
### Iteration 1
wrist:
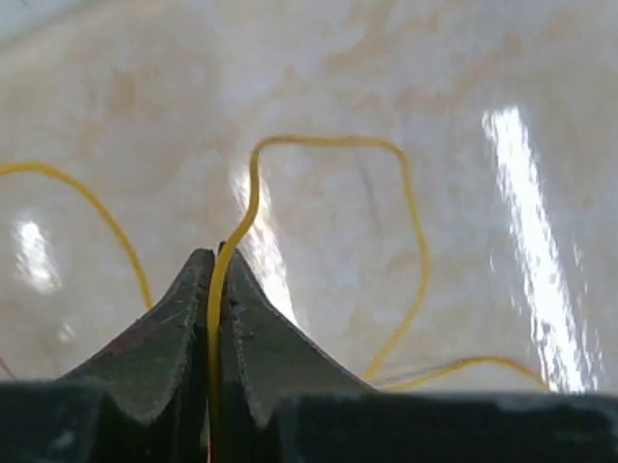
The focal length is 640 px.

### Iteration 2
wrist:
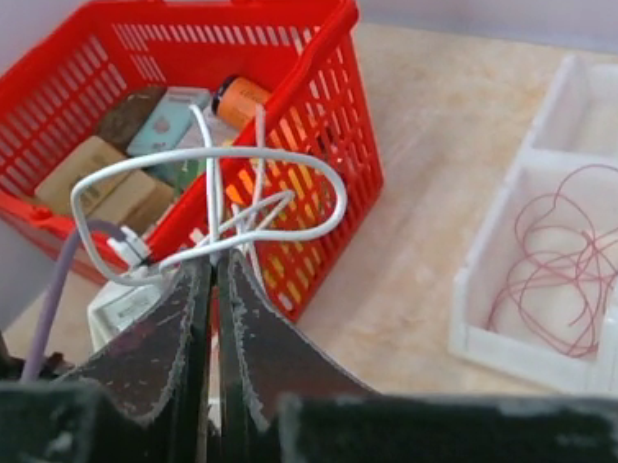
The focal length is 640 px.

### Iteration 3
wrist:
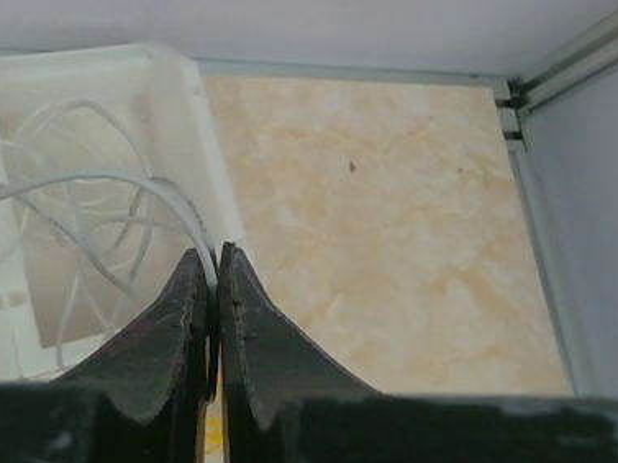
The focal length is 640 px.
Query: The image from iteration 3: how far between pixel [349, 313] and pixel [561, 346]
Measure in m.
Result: 0.187
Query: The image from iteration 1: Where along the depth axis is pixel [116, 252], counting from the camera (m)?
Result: 0.295
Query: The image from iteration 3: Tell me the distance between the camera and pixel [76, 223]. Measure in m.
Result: 0.368
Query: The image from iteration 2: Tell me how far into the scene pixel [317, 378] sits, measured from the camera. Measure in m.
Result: 0.080
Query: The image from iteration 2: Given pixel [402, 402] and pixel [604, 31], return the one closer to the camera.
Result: pixel [402, 402]
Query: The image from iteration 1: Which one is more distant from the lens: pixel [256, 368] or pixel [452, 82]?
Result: pixel [452, 82]
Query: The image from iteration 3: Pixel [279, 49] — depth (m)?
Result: 0.457
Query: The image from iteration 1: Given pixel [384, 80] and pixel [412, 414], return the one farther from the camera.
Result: pixel [384, 80]
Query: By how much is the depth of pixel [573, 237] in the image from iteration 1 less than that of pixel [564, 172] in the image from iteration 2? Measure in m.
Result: 0.291
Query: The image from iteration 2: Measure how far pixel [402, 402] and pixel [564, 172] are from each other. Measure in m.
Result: 0.577
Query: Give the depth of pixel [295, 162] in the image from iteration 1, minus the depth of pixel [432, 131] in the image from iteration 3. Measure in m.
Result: -0.225
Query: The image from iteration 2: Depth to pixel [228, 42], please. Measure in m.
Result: 0.701
